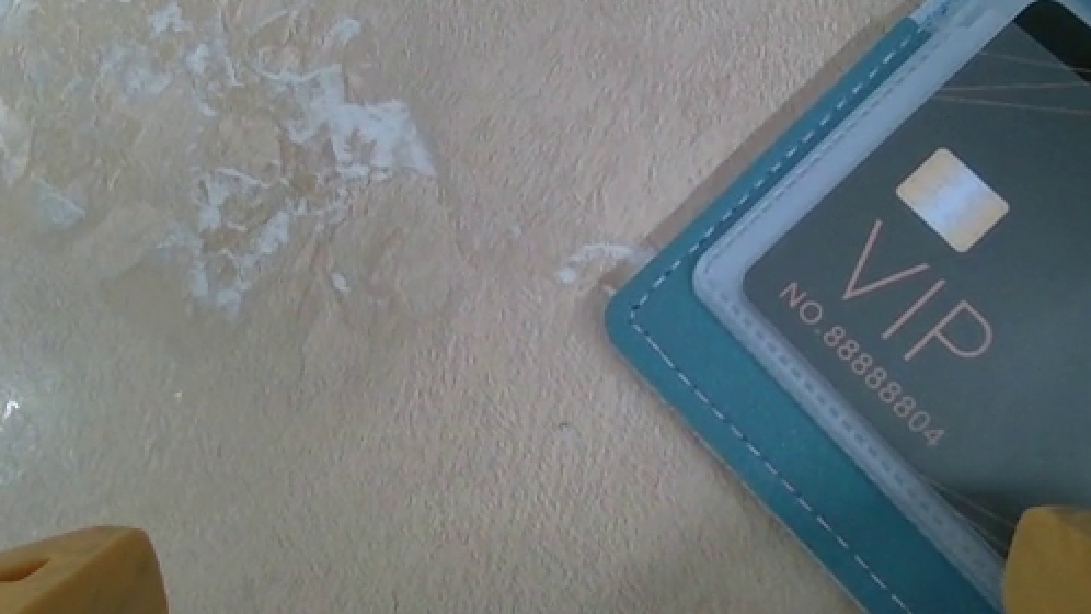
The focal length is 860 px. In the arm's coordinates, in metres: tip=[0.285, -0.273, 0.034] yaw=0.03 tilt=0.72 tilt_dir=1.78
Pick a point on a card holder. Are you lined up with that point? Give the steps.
Card holder: at (870, 448)
Going straight down, the gripper lands at: (596, 540)
Offset right in the image ≈ 0.034 m
Offset up in the image ≈ 0.011 m
Image right, in the arm's axes = (cos(yaw), sin(yaw)) = (cos(0.03), sin(0.03)) = (1.000, 0.030)
Image up, in the arm's axes = (-sin(yaw), cos(yaw)) = (-0.030, 1.000)
Move = offset right * image right + offset up * image up = 0.034 * (1.000, 0.030) + 0.011 * (-0.030, 1.000) = (0.034, 0.012) m
Target = tip + move = (0.285, -0.273) + (0.034, 0.012) = (0.319, -0.261) m
Distance to move = sqrt(0.034^2 + 0.012^2) = 0.036 m
Lined up (within 0.02 m)? 0.036 >= 0.02, so no
